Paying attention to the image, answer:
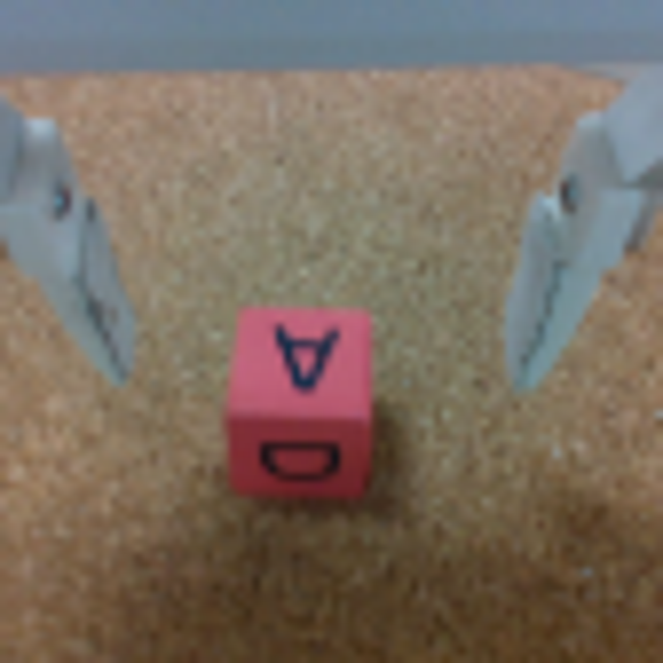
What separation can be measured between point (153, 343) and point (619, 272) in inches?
6.06

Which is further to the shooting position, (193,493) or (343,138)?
(343,138)

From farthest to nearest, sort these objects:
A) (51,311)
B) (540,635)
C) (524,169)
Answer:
(524,169) → (51,311) → (540,635)

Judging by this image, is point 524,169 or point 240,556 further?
point 524,169

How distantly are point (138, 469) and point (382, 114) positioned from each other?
0.172 meters

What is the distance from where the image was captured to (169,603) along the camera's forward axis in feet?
0.661

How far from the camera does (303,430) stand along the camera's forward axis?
0.196 m

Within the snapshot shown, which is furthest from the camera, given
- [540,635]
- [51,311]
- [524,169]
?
[524,169]

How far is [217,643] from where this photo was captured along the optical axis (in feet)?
0.641

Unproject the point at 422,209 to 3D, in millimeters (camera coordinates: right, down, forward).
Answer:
(29, -43, 290)

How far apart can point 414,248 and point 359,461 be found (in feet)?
0.315

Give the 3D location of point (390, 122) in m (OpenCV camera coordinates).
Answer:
(0.020, -0.081, 0.319)

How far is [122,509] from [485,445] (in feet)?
0.325

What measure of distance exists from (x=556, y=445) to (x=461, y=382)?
0.032 metres

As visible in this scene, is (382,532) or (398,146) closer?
(382,532)

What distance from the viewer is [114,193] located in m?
0.287

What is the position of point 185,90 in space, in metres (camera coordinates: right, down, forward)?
(-0.060, -0.095, 0.327)

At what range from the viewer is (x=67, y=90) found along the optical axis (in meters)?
0.324

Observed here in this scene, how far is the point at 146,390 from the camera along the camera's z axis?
23.8cm

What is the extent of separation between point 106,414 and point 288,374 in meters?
0.064

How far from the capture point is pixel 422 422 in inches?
9.29

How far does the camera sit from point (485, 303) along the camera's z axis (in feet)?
0.865

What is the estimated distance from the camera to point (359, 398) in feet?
0.640
